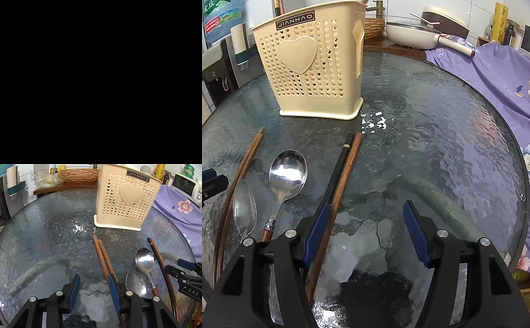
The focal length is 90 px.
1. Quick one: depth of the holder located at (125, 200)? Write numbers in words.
one hundred seventy-eight millimetres
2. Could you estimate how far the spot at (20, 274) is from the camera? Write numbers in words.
one hundred fourteen millimetres
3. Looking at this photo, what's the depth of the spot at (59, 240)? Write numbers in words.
one hundred eighty-two millimetres
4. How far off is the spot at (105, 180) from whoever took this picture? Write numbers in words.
one hundred forty-three millimetres
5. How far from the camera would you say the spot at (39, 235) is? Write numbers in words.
one hundred eighty-four millimetres
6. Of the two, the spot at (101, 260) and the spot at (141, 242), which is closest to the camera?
the spot at (101, 260)
